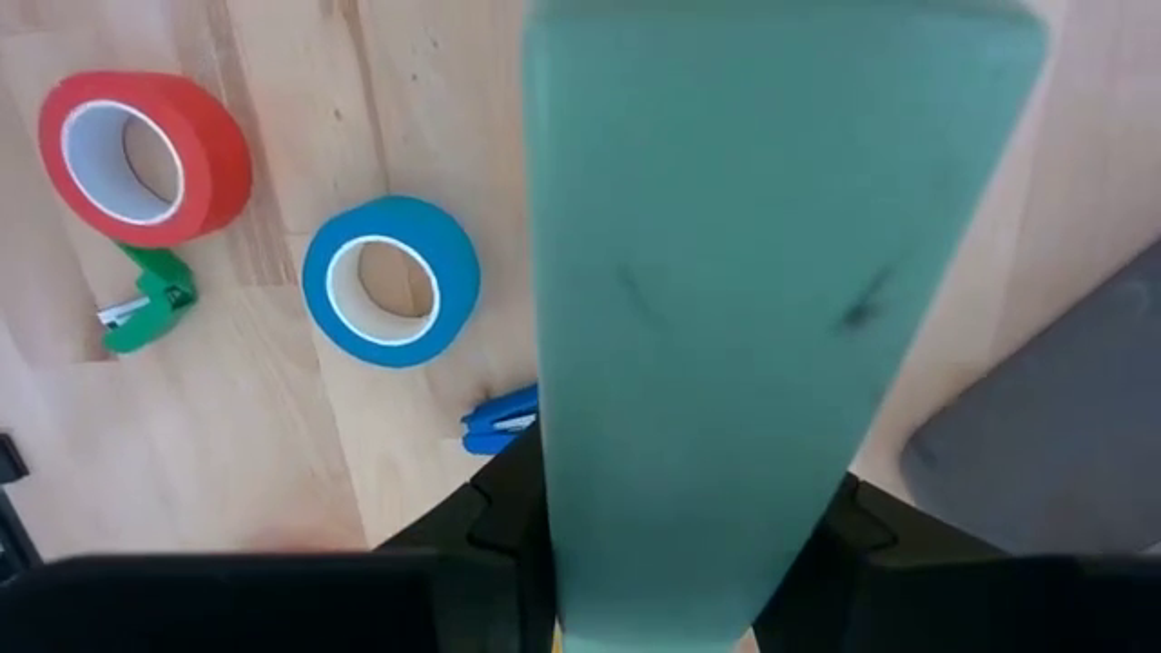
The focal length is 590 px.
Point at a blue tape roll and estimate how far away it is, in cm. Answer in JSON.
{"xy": [392, 341], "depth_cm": 22.0}
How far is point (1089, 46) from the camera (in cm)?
19.0
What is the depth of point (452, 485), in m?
0.277
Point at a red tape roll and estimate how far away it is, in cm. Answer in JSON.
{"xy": [95, 100], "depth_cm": 19.2}
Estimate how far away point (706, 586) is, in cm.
7.5
